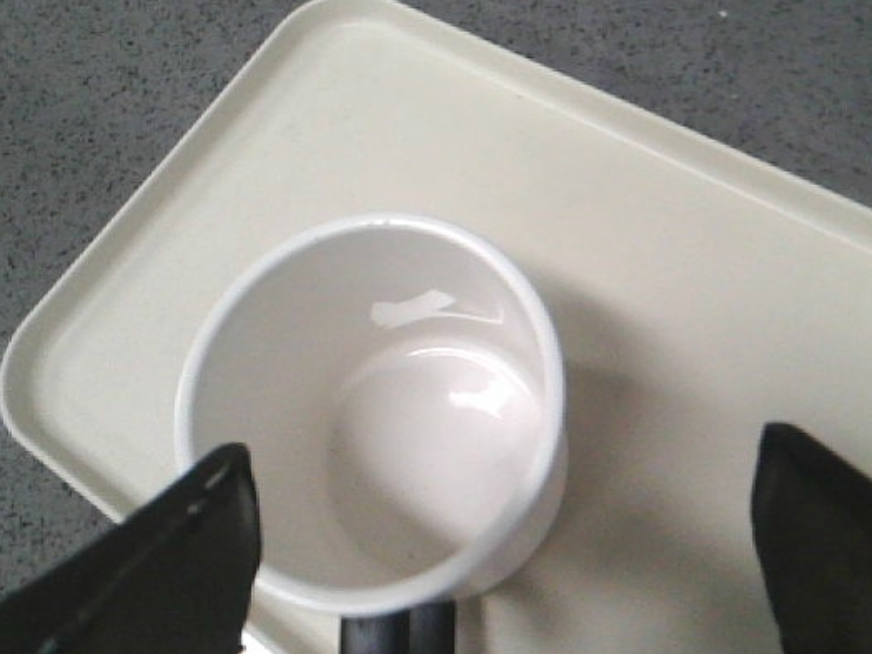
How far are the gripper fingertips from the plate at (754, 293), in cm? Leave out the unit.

18.5

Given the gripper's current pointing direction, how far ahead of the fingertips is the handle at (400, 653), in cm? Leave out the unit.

6.2

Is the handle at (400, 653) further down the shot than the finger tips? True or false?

true

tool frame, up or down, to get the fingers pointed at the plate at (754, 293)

down

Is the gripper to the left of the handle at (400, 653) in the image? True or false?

false

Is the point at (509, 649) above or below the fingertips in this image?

below

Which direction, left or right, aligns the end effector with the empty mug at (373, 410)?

left

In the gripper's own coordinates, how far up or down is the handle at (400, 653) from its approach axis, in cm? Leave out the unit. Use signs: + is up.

-9.1

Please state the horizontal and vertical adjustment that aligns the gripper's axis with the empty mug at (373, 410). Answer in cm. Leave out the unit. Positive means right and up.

(-4.7, -7.2)

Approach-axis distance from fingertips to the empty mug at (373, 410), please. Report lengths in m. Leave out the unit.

0.149

